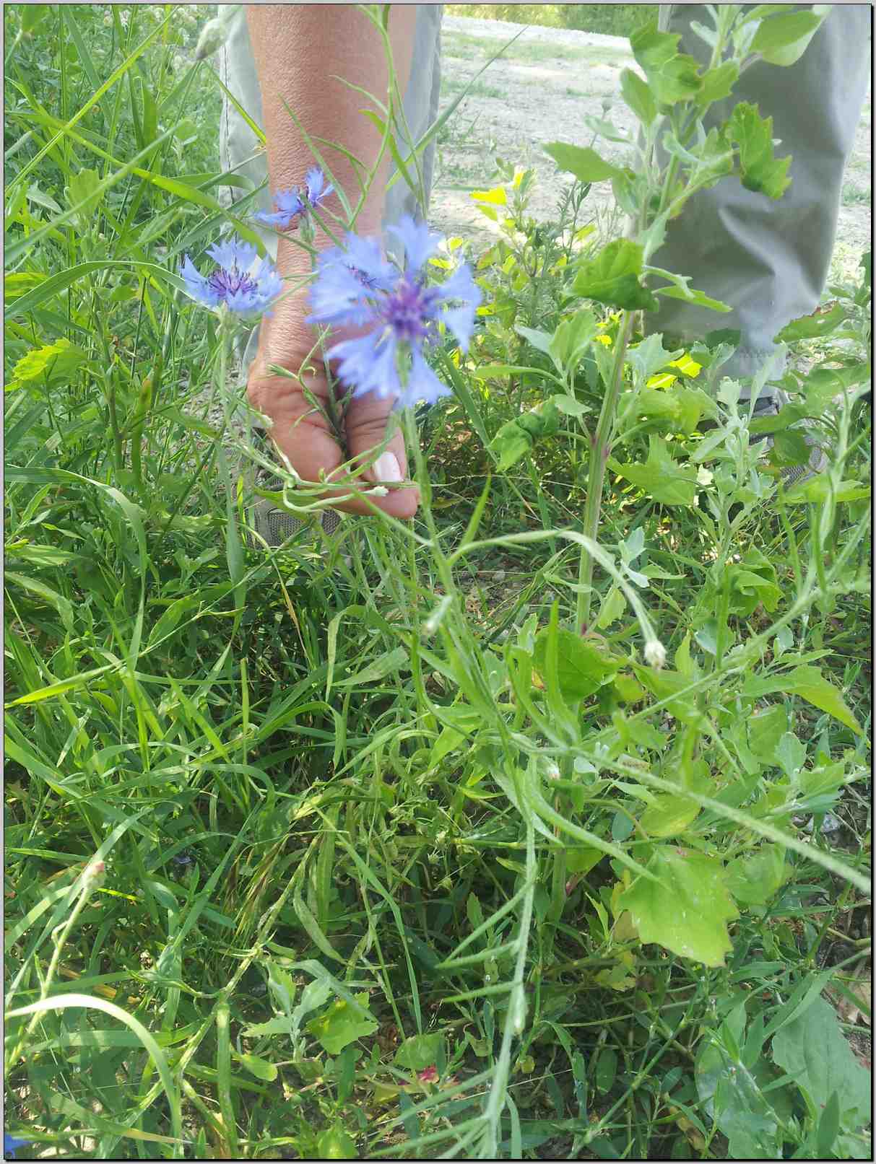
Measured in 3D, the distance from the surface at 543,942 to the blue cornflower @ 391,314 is 0.213 meters.
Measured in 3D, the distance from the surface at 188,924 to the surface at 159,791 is 0.054 meters.
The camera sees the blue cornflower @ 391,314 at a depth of 0.318 meters.
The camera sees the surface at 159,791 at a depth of 0.438 meters.
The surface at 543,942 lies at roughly 0.417 meters from the camera.
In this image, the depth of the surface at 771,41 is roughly 0.331 meters.
